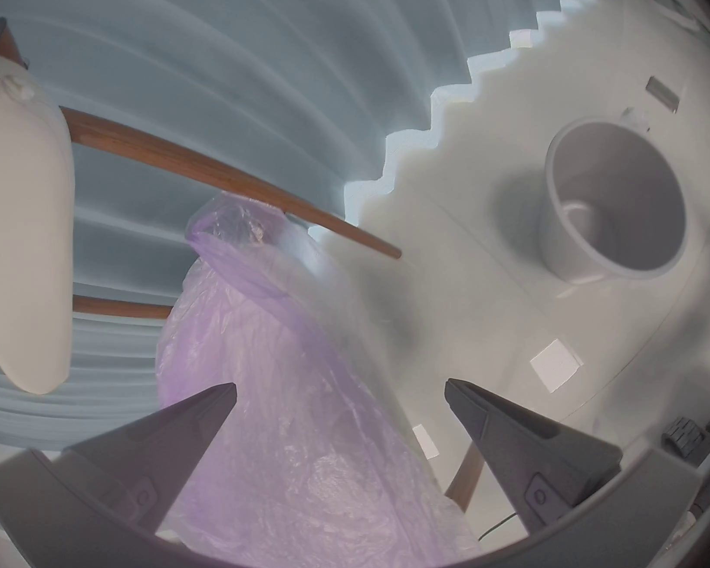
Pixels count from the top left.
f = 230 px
Checking: how far is the spot at pixel (x=155, y=312) from the spot at pixel (x=146, y=218), in inches? Roughly is fine.
Approx. 8 inches
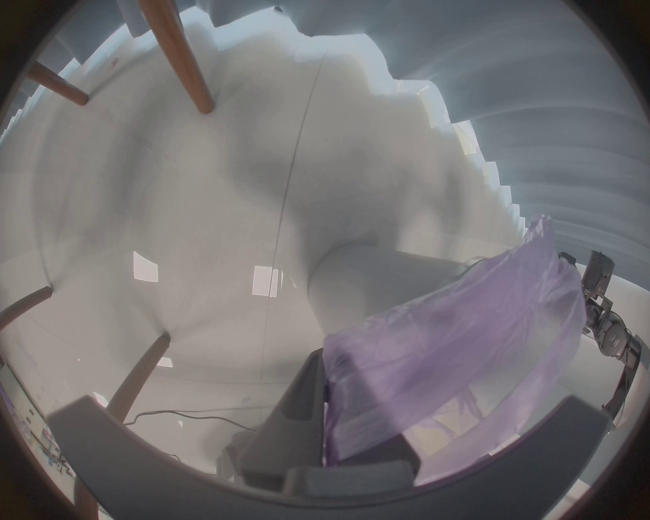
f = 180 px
Checking: how far is the spot at pixel (x=279, y=273) from the spot at pixel (x=308, y=224), in inches? Roughly is fine.
Approx. 4 inches
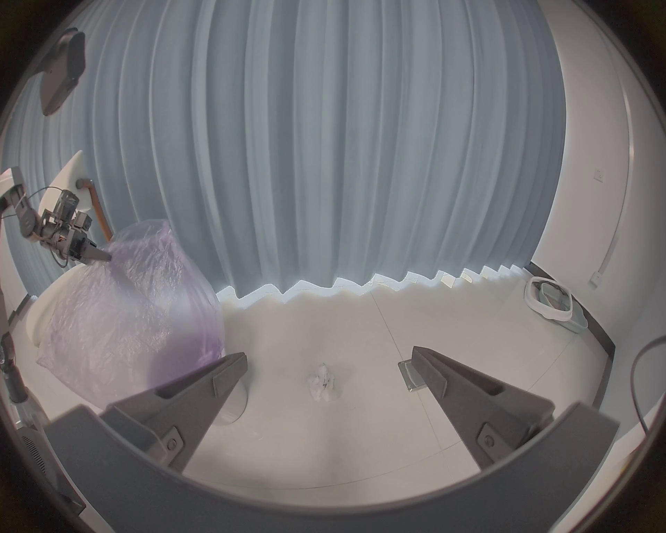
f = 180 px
Checking: how far is the spot at pixel (x=487, y=358) from the spot at pixel (x=494, y=316), in inches? Roughly is fine.
Approx. 12 inches
